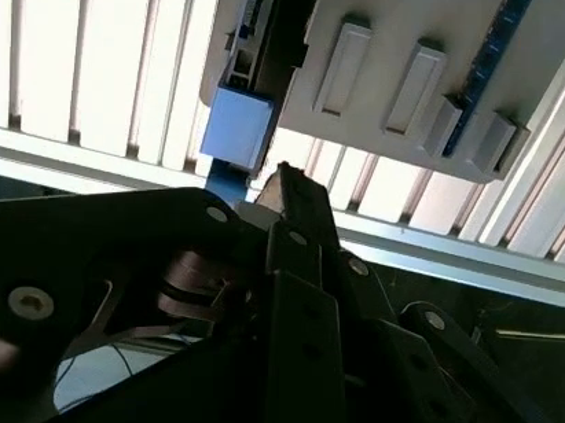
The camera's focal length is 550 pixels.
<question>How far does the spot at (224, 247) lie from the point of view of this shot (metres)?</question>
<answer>0.110 metres</answer>
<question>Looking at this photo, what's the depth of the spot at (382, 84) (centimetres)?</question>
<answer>33.9 centimetres</answer>
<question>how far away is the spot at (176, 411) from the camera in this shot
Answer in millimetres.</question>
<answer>71 millimetres</answer>
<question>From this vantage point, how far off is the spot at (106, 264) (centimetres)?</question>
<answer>9.3 centimetres</answer>
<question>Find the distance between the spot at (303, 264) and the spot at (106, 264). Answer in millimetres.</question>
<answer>41 millimetres</answer>
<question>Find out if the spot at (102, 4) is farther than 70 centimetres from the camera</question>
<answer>nope</answer>
